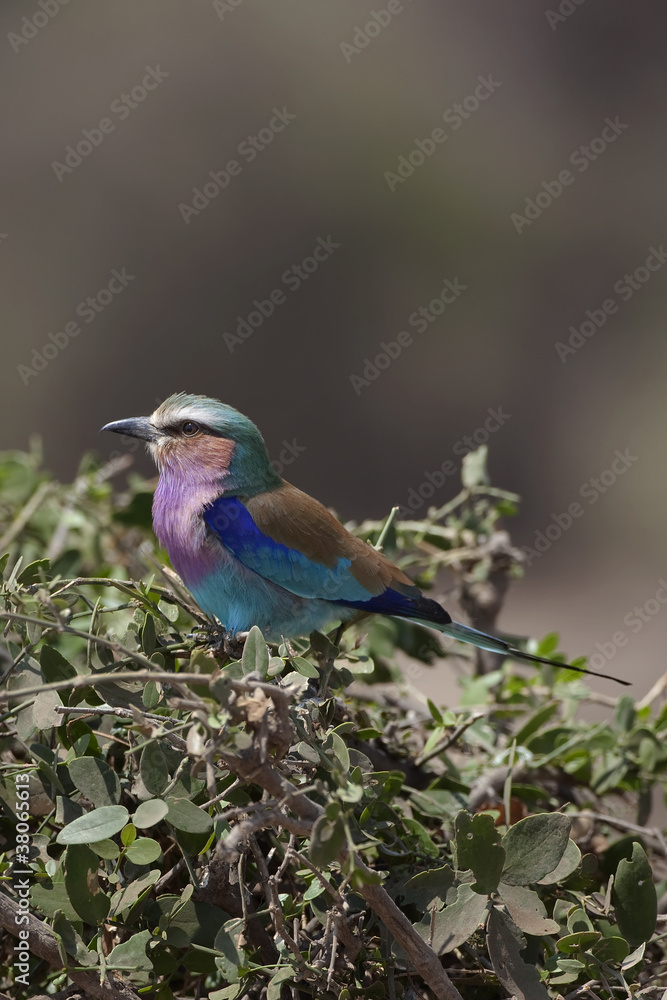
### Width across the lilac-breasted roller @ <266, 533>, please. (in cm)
roughly 8.1cm

